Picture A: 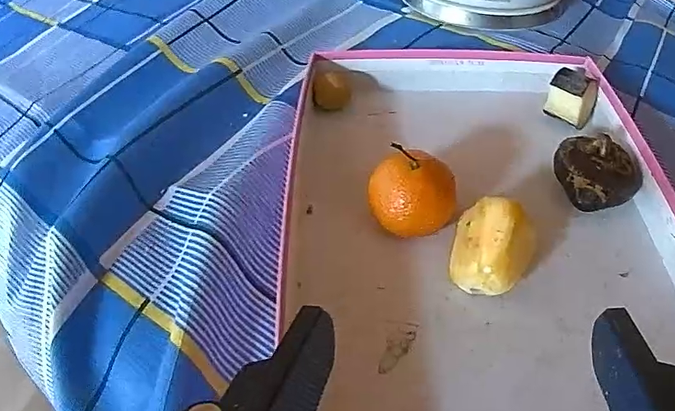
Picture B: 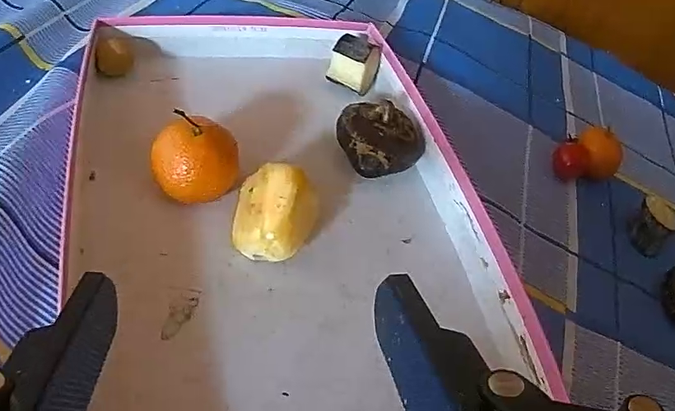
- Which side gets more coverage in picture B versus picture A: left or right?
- right
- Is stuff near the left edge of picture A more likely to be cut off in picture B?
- yes
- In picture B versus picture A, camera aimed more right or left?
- right
